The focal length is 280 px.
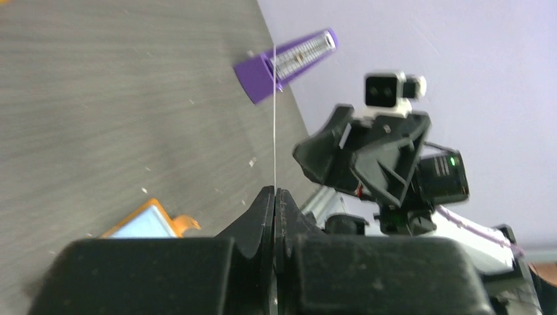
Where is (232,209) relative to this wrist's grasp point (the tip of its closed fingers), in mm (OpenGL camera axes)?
(-76, -68, -332)

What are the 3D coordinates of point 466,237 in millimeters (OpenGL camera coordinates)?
(292, -123, -436)

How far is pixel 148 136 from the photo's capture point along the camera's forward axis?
388 millimetres

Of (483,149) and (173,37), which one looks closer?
(173,37)

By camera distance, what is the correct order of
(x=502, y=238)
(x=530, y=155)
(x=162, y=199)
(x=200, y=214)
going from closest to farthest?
(x=162, y=199) → (x=200, y=214) → (x=502, y=238) → (x=530, y=155)

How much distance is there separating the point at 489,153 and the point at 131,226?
0.745 m

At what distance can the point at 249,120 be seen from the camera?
0.587m

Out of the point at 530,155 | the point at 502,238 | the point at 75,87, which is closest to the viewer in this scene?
the point at 75,87

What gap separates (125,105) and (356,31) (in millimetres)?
569

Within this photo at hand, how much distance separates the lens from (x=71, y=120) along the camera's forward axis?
31.3 centimetres

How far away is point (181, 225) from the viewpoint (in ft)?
1.262

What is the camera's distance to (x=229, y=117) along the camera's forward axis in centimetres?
54.0

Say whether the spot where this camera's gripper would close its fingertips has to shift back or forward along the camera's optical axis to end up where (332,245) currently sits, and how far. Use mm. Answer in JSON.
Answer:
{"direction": "back", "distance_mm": 116}

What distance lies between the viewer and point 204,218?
43.0cm

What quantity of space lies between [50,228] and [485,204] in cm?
84.6

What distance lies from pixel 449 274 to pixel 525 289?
1.135m

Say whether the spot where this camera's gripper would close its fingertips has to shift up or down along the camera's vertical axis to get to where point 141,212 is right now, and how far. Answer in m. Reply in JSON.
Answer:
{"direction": "down", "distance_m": 0.048}

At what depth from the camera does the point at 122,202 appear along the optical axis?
33.5cm

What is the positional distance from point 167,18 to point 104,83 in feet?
0.611

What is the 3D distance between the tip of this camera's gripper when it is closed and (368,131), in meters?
0.204

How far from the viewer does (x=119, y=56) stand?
38.1 centimetres

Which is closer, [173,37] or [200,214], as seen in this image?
[200,214]

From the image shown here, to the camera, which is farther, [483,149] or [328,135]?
[483,149]

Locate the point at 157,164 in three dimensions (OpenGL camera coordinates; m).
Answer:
(-0.166, -0.008, -0.386)

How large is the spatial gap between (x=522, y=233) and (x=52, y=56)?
3.164ft

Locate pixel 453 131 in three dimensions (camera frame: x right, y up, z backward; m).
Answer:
(0.418, 0.064, -0.673)

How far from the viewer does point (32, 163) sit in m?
0.274
